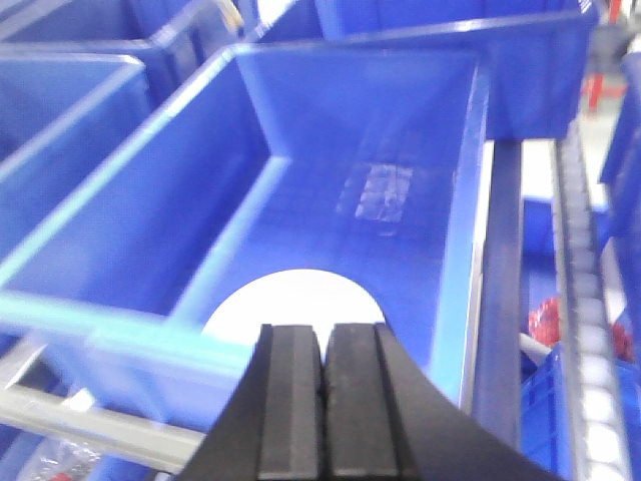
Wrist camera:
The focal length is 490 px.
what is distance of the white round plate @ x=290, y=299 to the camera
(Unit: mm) 511
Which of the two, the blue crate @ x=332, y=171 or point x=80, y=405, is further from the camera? blue crate @ x=332, y=171
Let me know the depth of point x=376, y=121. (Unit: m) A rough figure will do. 0.69
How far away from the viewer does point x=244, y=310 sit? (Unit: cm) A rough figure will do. 52
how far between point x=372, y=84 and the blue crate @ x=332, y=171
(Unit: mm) 154
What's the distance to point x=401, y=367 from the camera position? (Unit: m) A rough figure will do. 0.10
